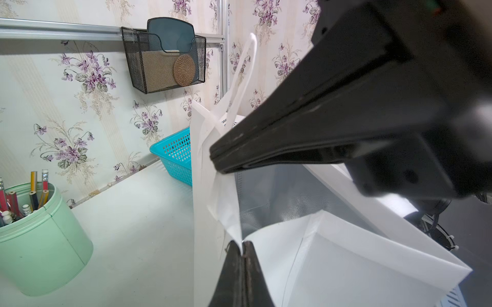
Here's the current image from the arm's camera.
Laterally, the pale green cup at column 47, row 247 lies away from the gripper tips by 31.7 cm left.
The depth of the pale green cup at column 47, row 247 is 27.8 cm.
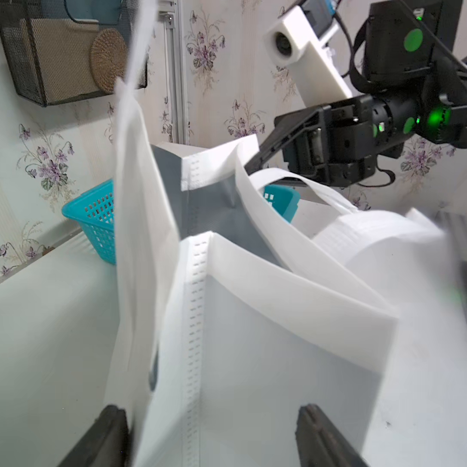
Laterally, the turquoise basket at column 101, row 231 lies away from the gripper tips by 18.2 cm left.
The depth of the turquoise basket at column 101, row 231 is 46.4 cm.
